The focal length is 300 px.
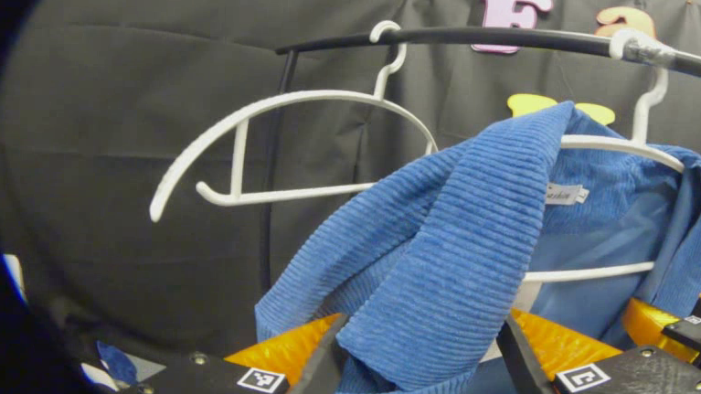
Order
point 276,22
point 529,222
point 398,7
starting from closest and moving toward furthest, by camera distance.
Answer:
point 529,222 < point 276,22 < point 398,7

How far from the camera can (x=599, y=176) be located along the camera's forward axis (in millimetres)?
139

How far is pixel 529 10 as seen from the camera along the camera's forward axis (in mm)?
649

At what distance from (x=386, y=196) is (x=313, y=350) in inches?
3.46

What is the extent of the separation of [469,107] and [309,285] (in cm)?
88.9

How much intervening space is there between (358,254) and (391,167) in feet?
2.951

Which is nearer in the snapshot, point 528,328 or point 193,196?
point 528,328

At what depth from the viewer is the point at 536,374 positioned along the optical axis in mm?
67

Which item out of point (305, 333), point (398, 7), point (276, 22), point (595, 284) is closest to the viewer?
point (305, 333)

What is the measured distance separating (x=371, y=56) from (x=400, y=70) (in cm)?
13.8

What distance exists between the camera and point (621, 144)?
109mm

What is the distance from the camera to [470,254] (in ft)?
0.333

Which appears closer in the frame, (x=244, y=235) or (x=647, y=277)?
(x=647, y=277)

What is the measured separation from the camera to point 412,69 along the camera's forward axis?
3.069 ft

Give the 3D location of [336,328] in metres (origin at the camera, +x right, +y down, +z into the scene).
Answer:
(-0.010, 0.073, 0.129)

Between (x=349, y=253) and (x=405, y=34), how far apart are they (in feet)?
0.744

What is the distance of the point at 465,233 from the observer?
0.105 m

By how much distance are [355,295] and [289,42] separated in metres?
0.944

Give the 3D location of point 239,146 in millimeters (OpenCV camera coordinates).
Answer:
(-86, -41, 210)

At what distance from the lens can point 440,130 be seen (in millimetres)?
922

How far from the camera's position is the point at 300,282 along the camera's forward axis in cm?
14.9

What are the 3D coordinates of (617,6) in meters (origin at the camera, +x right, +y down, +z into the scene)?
(0.843, -0.713, 0.438)

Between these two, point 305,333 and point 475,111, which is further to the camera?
point 475,111
